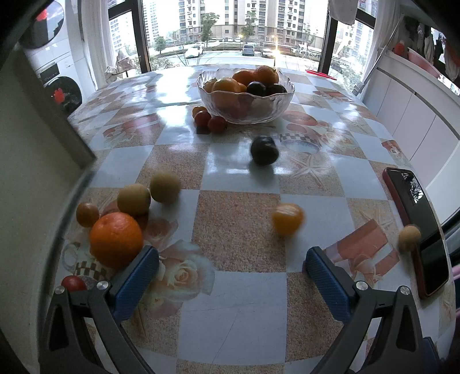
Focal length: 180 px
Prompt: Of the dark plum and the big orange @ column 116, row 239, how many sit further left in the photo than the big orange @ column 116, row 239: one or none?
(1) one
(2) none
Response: 2

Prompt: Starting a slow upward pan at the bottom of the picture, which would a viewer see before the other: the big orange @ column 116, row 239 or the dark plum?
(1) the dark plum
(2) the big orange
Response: 2

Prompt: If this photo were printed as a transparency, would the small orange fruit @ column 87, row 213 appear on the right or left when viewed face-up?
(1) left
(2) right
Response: 1

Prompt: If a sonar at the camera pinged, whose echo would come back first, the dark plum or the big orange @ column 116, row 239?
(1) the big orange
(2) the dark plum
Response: 1

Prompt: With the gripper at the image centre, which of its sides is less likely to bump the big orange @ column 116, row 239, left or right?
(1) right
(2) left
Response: 1

